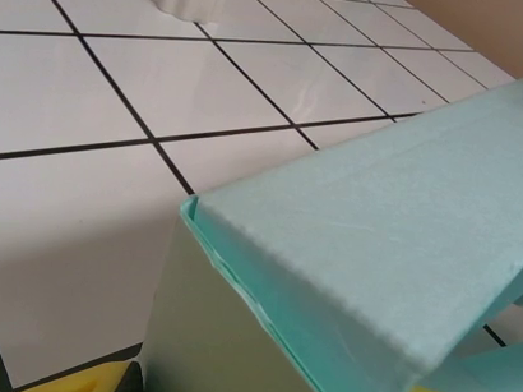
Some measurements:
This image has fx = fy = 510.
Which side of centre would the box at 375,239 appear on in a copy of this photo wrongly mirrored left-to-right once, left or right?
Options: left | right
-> left
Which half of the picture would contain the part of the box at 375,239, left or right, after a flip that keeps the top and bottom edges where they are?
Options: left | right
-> left
